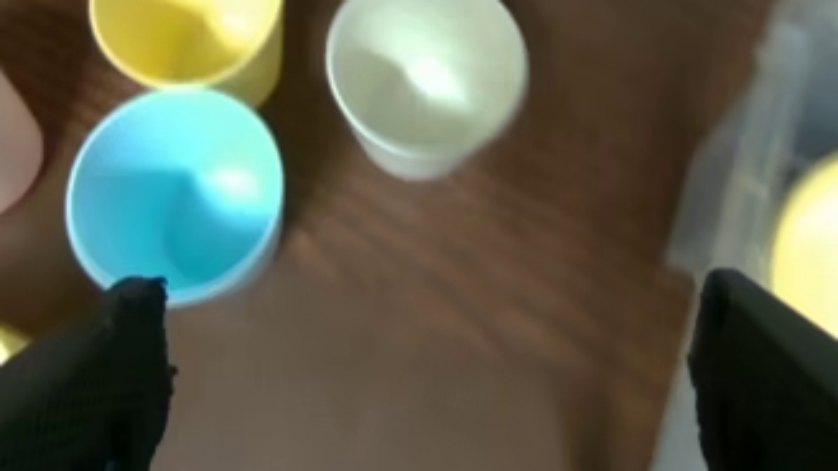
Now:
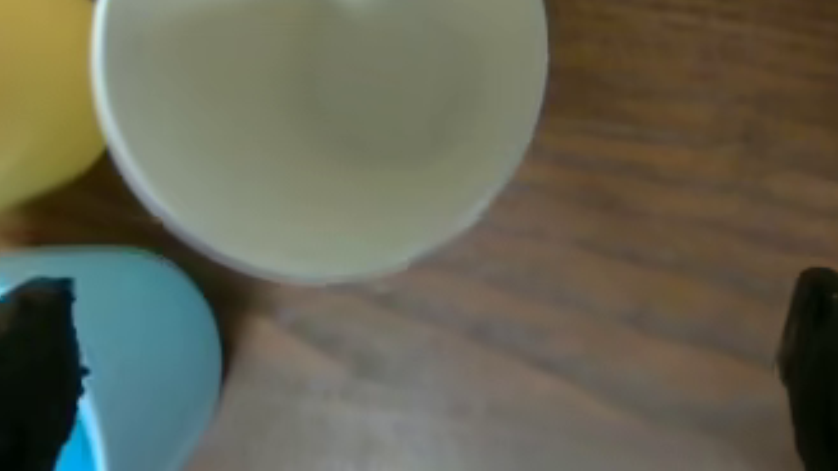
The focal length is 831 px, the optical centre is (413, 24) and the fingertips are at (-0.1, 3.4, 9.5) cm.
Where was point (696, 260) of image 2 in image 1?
[555, 276]
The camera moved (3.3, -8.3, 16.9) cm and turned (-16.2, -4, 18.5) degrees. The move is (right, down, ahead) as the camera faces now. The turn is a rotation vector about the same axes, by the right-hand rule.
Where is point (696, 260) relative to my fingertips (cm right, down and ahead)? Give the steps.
Match in image 1: (555, 276)
Lens distortion: small
Corrected for the turn = (555, 276) rotated by (16.2, 4, -18.5) degrees = (643, -26)
Shift in y = -26 − 260 = -286 px
Pixels from centre = -26 − 24 = -50 px
Depth = (focal length × move down − pixels from centre × move ahead) ÷ shift = (831 × (-8.3) − (-50) × 16.9) ÷ (-286) = (-6897.3 − (-845)) ÷ (-286) = -6052.3 ÷ (-286) = 21.2 cm
Right of the camera = (x − centre x) × depth ÷ focal length = (696 − 413) × 21.2 ÷ 831 = 7.2 cm
Down from the camera = (y − centre y) × depth ÷ focal length = (260 − 24) × 21.2 ÷ 831 = 6.0 cm
From the fingertips = (right, down, depth) − fingertips = (7.2, 6.0, 21.2) − (-0.1, 3.4, 9.5) = (7.3, 2.6, 11.7) cm
Between the fingers? no
